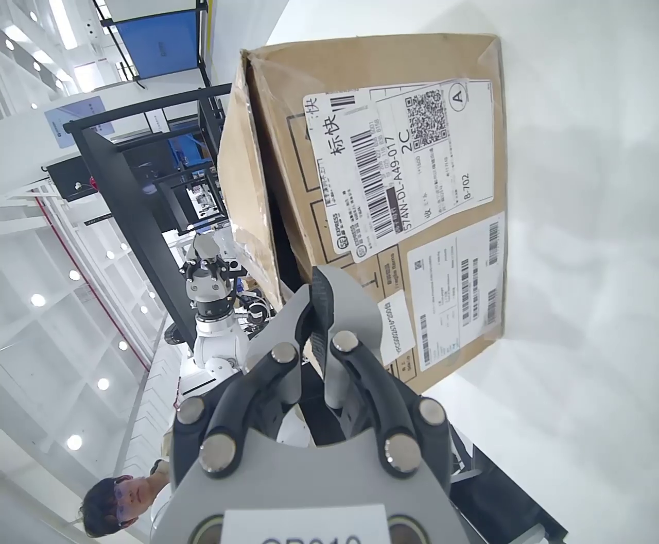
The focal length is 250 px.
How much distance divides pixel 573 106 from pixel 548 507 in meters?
0.394

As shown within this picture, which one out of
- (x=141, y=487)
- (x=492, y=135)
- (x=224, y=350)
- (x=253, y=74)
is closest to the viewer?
(x=253, y=74)

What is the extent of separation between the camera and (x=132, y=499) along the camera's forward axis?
832 mm

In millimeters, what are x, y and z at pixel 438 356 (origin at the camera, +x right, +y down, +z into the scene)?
(91, 72, 196)

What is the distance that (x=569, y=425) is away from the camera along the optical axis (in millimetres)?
195

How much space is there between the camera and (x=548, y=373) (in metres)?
0.201

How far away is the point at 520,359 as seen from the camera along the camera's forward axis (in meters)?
0.224

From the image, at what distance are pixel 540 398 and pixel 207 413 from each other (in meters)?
0.288

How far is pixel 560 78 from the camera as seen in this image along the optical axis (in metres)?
0.122

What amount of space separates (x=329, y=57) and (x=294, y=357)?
5.21 inches

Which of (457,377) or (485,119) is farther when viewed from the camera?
(457,377)

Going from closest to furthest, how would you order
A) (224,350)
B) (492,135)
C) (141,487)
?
(492,135) → (224,350) → (141,487)

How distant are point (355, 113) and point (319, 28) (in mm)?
268

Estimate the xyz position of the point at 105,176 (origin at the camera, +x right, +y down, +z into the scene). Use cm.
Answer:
(-60.2, -24.8, 65.0)

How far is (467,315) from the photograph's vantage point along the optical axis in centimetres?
19.8

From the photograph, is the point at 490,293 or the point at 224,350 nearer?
the point at 490,293

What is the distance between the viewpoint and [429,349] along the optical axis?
0.189 metres

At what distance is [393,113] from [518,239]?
0.143 meters

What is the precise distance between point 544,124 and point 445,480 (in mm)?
193

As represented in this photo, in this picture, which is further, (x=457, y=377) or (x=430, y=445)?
(x=457, y=377)

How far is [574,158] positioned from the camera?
0.436 feet

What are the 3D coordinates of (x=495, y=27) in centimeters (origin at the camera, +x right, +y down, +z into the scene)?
(10.9, -15.2, 14.1)

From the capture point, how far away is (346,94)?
11.9cm
